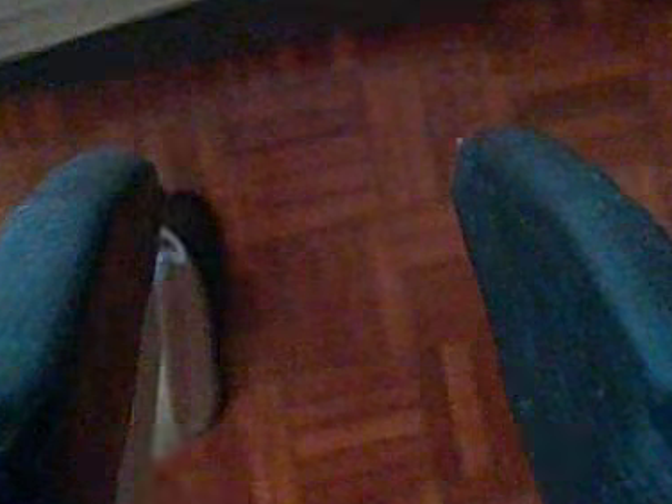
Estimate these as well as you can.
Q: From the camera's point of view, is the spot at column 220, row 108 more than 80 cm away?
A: No.
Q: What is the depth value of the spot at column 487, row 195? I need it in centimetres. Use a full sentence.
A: Relative to the camera, the spot at column 487, row 195 sits at a depth of 8.8 cm.
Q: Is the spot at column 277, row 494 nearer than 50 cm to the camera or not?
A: No.
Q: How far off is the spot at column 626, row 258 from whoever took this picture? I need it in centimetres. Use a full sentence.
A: In camera coordinates, the spot at column 626, row 258 has a depth of 6.4 cm.
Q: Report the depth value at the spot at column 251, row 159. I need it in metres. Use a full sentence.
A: The z-distance from the camera to the spot at column 251, row 159 is 0.640 m.
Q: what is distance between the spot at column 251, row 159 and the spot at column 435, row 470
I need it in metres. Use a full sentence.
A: A string stretched from the spot at column 251, row 159 to the spot at column 435, row 470 would measure 0.352 m.
